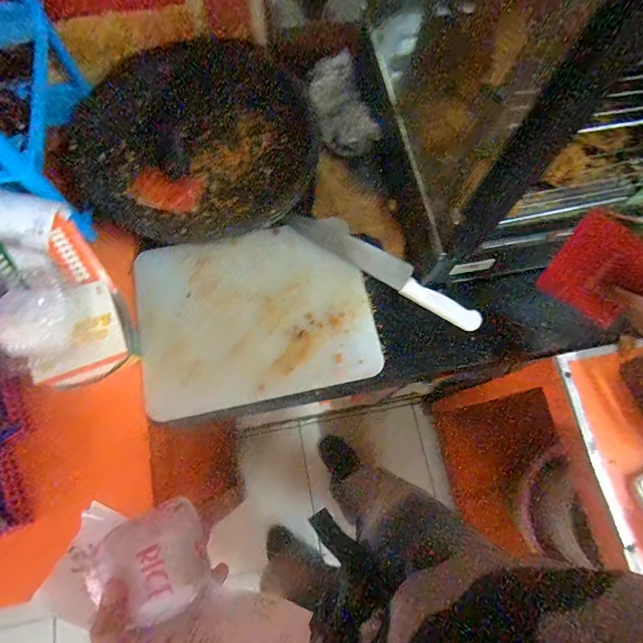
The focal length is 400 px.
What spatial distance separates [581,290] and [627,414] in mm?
201

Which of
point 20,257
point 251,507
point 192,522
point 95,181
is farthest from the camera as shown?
point 251,507

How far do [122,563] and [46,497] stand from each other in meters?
0.414

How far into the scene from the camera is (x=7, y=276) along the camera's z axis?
514 mm

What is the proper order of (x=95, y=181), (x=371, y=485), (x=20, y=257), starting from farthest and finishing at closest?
(x=371, y=485) > (x=95, y=181) > (x=20, y=257)

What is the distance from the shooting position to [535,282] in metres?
0.636

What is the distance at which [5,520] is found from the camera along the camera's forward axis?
542 mm

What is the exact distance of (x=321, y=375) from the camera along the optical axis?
60.4 centimetres

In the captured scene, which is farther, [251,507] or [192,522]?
[251,507]

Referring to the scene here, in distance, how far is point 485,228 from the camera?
0.647 m

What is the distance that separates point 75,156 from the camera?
0.655 metres

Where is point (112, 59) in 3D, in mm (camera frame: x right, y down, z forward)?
(-370, -464, 700)

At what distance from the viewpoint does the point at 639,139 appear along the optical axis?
22.62 inches

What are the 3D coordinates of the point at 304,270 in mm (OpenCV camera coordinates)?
(-28, -85, 664)

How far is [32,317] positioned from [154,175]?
349 millimetres

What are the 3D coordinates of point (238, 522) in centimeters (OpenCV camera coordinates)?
(-25.3, 61.2, 120.3)

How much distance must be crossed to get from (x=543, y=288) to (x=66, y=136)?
2.661ft

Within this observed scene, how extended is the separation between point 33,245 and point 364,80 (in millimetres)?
583

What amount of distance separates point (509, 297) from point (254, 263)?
1.438 feet

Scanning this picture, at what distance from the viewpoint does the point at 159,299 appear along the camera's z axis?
0.631m

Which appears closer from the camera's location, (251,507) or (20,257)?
(20,257)

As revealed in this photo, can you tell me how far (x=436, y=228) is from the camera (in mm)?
708

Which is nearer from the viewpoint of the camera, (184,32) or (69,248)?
(69,248)
